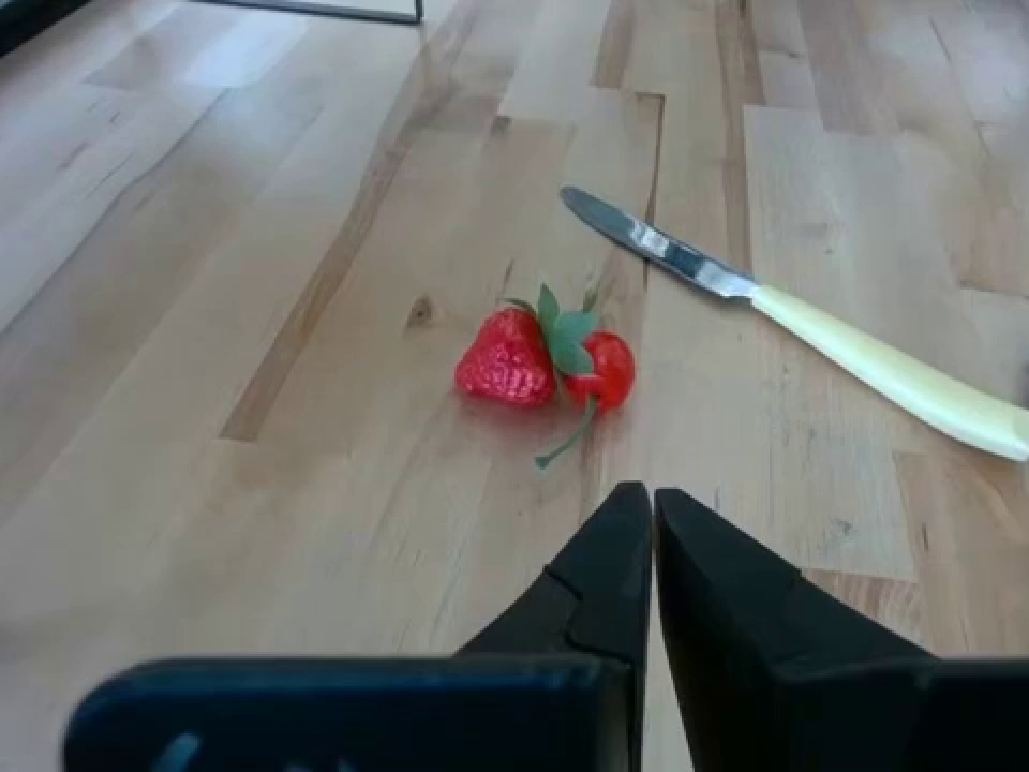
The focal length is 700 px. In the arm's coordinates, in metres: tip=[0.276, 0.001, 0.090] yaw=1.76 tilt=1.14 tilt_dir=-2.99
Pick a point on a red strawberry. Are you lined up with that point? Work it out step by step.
Red strawberry: at (504, 359)
Spot straight below the gripper: (604, 724)
Offset right in the image ≈ -0.033 m
Offset up in the image ≈ 0.100 m
Image right, in the arm's axes = (cos(yaw), sin(yaw)) = (cos(1.76), sin(1.76)) = (-0.188, 0.982)
Image up, in the arm's axes = (-sin(yaw), cos(yaw)) = (-0.982, -0.188)
Move = offset right × image right + offset up × image up = -0.033 × (-0.188, 0.982) + 0.100 × (-0.982, -0.188) = (-0.092, -0.051) m
Goal = tip + move = (0.276, 0.001) + (-0.092, -0.051) = (0.184, -0.050) m
Length of the move = √((-0.092)² + (-0.051)²) = 0.105 m
Lined up (within 0.02 m)? 0.105 ≥ 0.02, so no
